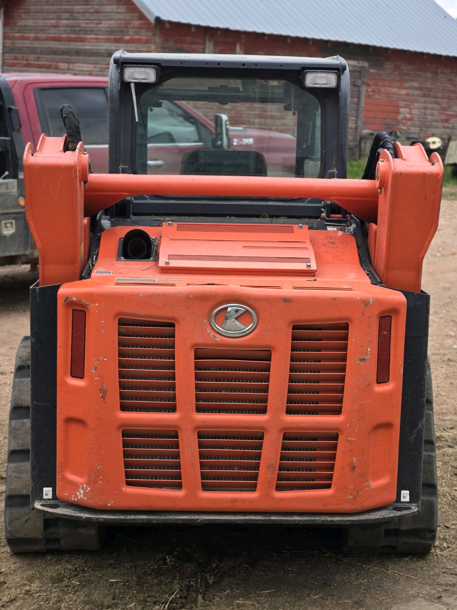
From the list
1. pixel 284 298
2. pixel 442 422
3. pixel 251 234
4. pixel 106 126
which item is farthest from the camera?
pixel 106 126

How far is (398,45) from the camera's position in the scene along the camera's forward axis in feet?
71.8

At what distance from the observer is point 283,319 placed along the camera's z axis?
9.14 feet

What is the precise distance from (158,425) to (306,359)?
2.04ft

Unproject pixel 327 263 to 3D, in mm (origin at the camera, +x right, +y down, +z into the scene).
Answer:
(423, -176, 3193)

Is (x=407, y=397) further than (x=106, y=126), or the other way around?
(x=106, y=126)

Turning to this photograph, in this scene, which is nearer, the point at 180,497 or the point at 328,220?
the point at 180,497

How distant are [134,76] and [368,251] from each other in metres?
1.54

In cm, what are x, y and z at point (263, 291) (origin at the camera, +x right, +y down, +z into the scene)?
(13, -5, 278)

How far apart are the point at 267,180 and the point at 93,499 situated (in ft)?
4.90

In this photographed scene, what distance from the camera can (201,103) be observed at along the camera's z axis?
4301 millimetres

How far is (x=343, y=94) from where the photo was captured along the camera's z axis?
3848mm

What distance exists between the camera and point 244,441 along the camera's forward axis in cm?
293

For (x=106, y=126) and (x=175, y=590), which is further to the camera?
(x=106, y=126)

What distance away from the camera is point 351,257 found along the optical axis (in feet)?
10.6

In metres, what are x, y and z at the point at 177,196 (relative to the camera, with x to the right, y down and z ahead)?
(-0.26, -0.56, 3.87)

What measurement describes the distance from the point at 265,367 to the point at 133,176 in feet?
3.40

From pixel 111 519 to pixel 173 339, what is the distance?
0.75 m

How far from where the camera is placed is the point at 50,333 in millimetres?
2904

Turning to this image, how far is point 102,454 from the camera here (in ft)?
9.45

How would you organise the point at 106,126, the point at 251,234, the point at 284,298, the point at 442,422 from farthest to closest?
the point at 106,126, the point at 442,422, the point at 251,234, the point at 284,298

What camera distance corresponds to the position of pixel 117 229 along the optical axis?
3.36 metres

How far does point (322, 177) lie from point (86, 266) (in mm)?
1441
